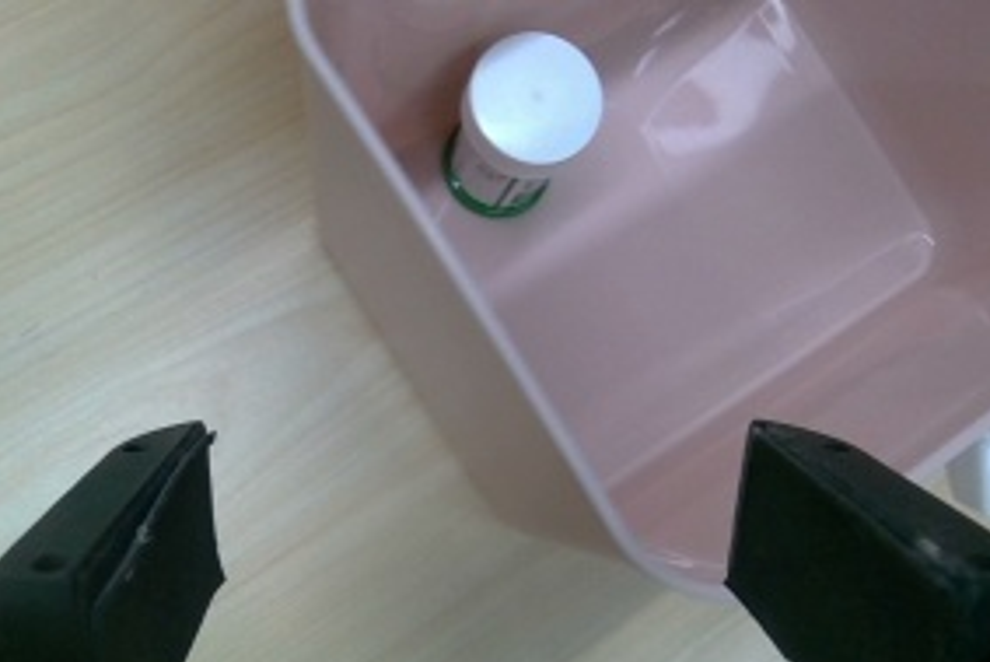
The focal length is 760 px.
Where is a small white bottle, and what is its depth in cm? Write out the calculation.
Position in the image: (536, 92)
Edges: (468, 99), (574, 152)
Size in the image = sqrt((574 - 468)^2 + (152 - 99)^2) = 119 px
True size ≈ 3.4 cm
Distance from the camera = focal length * true size / size in the image = 760 * 3.4 / 119 = 21.7 cm
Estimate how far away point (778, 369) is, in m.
0.284
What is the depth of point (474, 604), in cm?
26.7
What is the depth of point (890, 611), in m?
0.073
